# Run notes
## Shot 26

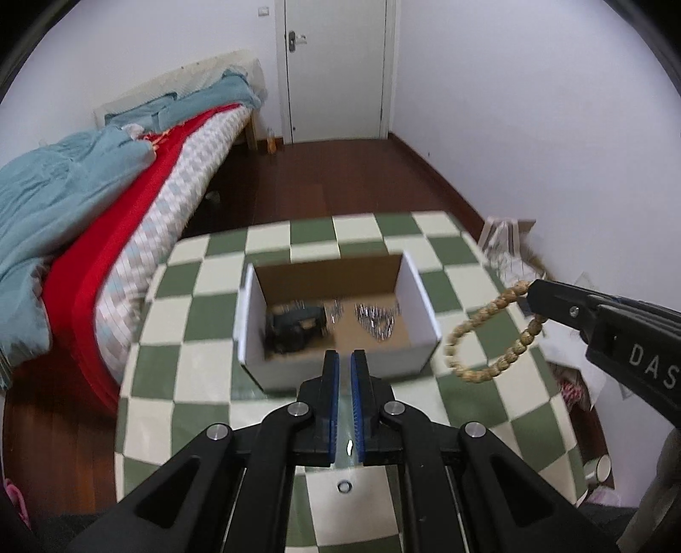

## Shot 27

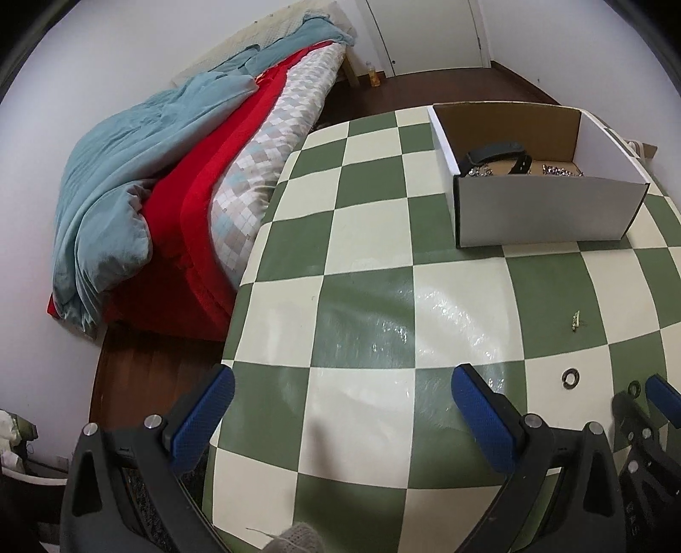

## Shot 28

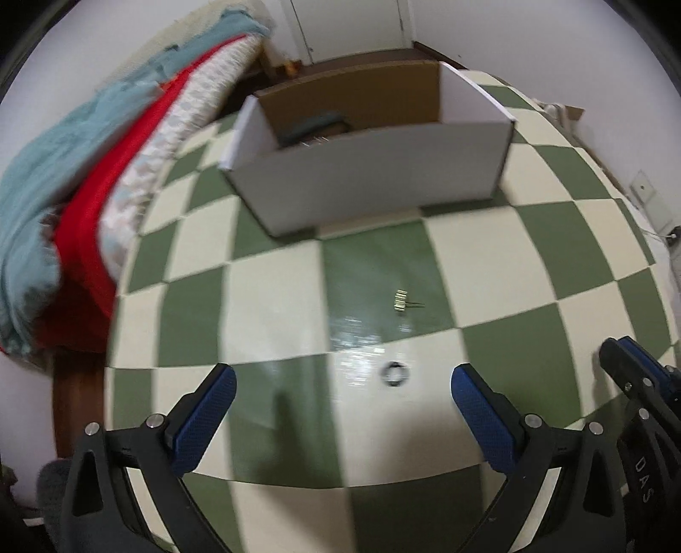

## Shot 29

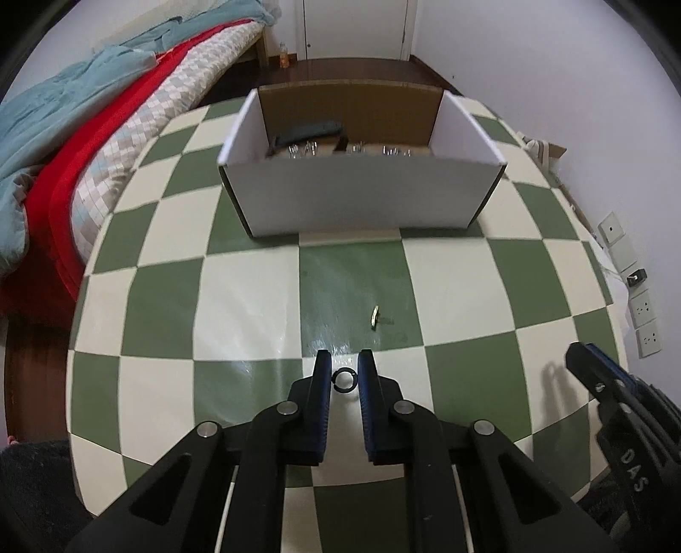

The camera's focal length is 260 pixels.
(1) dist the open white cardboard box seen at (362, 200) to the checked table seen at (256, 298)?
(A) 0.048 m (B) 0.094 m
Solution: B
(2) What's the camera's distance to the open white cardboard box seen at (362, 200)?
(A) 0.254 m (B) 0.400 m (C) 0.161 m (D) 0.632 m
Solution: C
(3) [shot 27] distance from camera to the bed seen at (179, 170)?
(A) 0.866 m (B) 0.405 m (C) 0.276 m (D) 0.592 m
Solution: B
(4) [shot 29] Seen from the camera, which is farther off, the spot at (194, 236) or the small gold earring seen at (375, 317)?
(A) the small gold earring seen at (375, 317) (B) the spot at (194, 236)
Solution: B
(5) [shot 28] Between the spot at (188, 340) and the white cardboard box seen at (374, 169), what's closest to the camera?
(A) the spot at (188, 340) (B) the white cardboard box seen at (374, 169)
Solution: B
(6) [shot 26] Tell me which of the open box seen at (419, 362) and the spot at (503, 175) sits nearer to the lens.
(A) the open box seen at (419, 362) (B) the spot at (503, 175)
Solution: A
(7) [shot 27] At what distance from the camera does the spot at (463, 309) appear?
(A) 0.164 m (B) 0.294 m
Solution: A
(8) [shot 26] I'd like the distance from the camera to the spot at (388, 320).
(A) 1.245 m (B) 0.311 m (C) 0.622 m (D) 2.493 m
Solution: B
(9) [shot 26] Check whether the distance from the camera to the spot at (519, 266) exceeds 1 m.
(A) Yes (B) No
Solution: B
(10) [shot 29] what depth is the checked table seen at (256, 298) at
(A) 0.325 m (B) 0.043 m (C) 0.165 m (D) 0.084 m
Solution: C
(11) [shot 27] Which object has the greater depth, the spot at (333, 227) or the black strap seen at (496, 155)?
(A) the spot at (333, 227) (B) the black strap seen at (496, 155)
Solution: A
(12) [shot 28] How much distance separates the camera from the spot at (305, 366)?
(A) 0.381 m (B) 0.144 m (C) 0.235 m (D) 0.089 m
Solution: B
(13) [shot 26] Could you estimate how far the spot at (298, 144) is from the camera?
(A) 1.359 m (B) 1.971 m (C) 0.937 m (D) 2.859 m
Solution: B
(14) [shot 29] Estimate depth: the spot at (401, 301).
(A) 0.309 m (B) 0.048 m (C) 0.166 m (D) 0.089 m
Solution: C
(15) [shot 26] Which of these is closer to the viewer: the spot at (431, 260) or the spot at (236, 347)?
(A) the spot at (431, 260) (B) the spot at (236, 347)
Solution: B
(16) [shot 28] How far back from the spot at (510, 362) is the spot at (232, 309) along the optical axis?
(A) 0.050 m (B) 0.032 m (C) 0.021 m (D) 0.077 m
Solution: A
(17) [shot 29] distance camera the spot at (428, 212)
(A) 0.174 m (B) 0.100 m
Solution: A
